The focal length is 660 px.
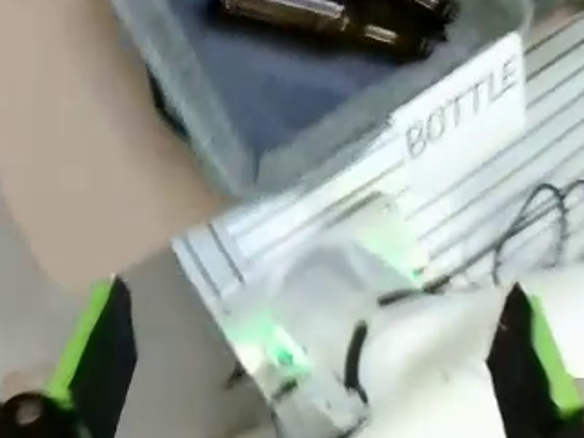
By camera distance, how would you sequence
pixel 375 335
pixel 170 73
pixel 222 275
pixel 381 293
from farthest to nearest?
pixel 222 275, pixel 381 293, pixel 375 335, pixel 170 73

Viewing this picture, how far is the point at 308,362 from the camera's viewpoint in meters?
0.652

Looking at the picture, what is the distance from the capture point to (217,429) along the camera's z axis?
1.588 metres

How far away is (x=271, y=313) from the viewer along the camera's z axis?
0.713 metres

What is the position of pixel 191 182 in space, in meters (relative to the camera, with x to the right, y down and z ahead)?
(-0.084, -0.030, 0.553)

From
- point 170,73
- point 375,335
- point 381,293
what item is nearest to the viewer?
point 170,73

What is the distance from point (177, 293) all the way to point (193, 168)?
0.995 m

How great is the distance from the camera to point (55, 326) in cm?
141.4

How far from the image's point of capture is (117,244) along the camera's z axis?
1.777 ft

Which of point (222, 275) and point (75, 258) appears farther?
point (222, 275)

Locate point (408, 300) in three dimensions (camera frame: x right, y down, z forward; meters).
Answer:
(0.096, 0.068, 0.537)

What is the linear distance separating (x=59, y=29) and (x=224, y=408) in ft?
4.098

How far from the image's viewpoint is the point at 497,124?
0.531m

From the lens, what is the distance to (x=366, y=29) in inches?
20.97

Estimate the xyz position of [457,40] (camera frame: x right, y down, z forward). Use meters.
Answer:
(0.152, -0.159, 0.571)

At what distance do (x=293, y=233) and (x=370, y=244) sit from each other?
0.294 ft

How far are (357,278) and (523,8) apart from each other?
0.980 ft

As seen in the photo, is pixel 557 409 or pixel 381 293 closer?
pixel 557 409

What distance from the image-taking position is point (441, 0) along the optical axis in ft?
1.735

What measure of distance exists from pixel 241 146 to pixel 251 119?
0.089 ft

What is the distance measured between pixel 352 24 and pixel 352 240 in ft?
0.879

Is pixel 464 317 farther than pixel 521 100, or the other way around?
pixel 521 100

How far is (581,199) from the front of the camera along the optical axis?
83.0cm
